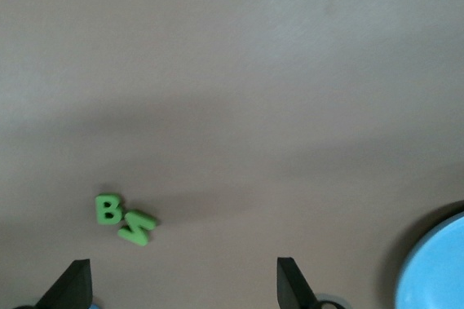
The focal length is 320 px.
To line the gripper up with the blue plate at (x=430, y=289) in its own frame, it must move 0.109 m down.
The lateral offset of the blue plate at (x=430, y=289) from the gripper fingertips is 0.254 m to the right.
